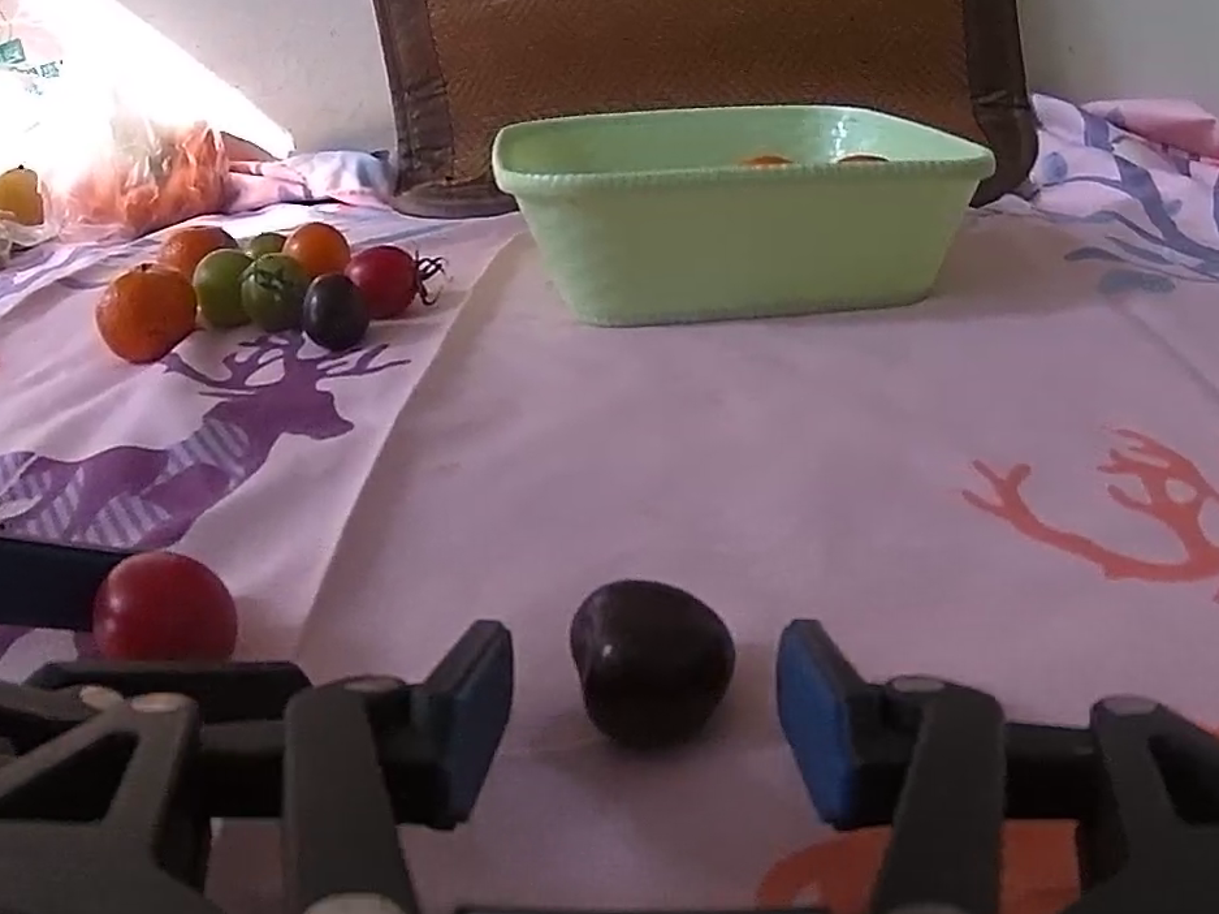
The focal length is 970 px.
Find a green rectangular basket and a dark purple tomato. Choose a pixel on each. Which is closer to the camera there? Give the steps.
Green rectangular basket: pixel (742, 231), depth ~ 29.6 cm
Dark purple tomato: pixel (653, 660), depth ~ 14.2 cm
Depths: 14.2 < 29.6
Closer: dark purple tomato
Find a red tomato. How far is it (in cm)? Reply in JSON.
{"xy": [165, 608], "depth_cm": 15.8}
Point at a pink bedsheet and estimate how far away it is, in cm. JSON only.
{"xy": [794, 465], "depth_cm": 23.2}
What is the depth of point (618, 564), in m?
0.201
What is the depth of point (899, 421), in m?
0.249
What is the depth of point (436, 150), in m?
0.583
